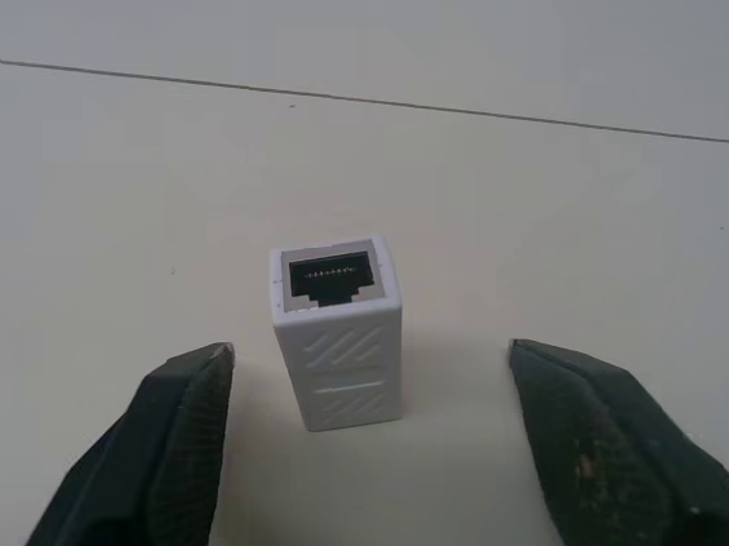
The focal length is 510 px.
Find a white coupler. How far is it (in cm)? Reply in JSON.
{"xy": [337, 332], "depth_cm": 8.0}
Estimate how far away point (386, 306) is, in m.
0.078
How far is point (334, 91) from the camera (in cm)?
18.4
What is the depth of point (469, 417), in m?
0.099
